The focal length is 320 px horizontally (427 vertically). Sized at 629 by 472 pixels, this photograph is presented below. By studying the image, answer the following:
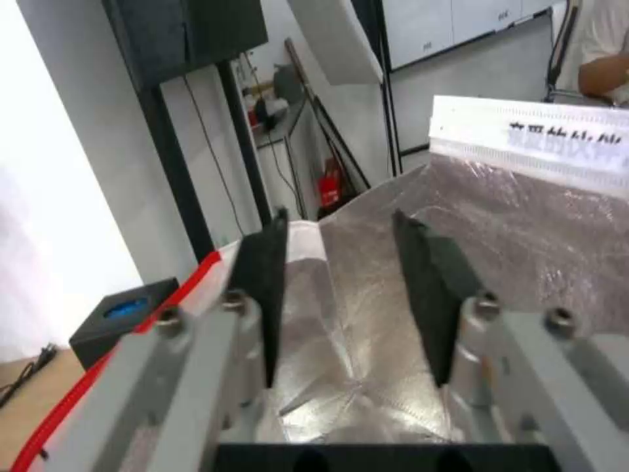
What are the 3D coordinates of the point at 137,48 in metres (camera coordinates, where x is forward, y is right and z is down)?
(0.669, -0.379, -0.298)

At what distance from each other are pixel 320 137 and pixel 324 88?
1.049 feet

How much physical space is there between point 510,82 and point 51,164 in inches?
122.23

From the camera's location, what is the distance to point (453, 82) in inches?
106.35

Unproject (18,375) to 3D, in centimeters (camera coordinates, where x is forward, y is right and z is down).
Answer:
(84.6, -79.6, 27.9)

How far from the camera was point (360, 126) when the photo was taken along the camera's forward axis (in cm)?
290.1

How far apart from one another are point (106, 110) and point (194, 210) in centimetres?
25.5

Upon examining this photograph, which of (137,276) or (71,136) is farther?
(137,276)

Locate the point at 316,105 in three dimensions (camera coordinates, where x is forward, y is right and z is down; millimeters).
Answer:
(2522, 7, -780)

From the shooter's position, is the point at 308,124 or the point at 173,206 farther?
the point at 308,124

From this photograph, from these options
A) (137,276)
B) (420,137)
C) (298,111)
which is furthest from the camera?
(420,137)

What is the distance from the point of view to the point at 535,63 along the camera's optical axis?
2.610 m

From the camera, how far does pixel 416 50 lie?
2439 millimetres

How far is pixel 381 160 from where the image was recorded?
9.844 feet

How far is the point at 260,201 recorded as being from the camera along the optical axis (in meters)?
1.404

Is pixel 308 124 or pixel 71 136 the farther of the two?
pixel 308 124

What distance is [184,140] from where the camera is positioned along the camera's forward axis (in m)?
0.982

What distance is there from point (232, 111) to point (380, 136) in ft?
6.317

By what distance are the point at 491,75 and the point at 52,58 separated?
2.951 meters

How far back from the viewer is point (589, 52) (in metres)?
1.610

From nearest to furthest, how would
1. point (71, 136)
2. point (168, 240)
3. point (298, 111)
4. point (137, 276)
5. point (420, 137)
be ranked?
1. point (71, 136)
2. point (137, 276)
3. point (168, 240)
4. point (298, 111)
5. point (420, 137)

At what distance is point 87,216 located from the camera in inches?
28.00

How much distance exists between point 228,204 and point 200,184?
17.9 cm
